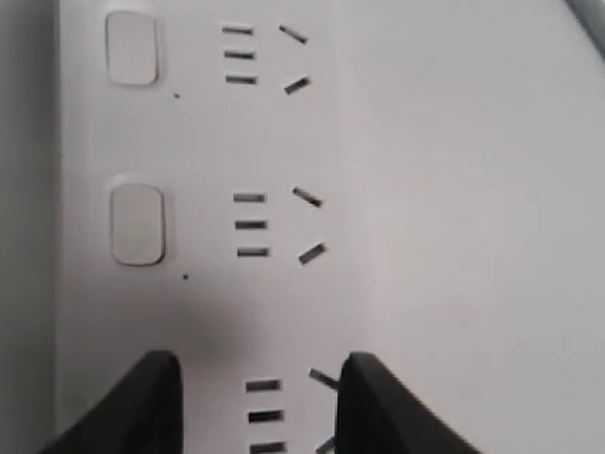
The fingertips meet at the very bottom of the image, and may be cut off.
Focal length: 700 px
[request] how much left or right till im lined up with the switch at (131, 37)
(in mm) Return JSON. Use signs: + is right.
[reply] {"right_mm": -28}
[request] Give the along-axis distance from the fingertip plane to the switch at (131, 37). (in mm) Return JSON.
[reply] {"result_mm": 67}
